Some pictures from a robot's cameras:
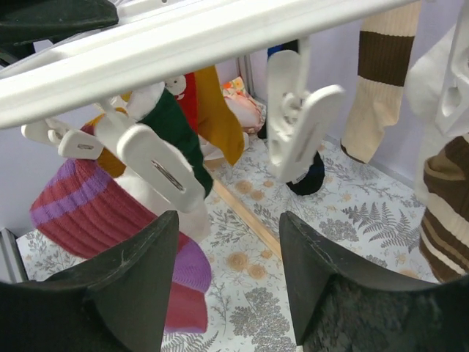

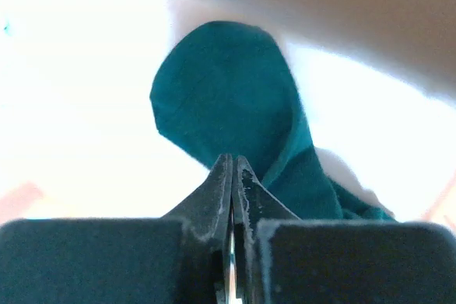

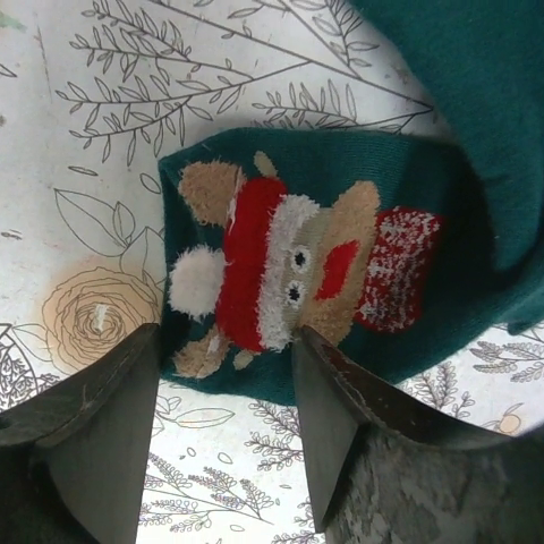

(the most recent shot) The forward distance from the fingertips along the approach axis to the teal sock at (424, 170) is 3 cm.
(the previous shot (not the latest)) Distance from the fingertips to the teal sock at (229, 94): 4 cm.
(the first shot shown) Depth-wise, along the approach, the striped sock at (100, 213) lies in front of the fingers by 3 cm.
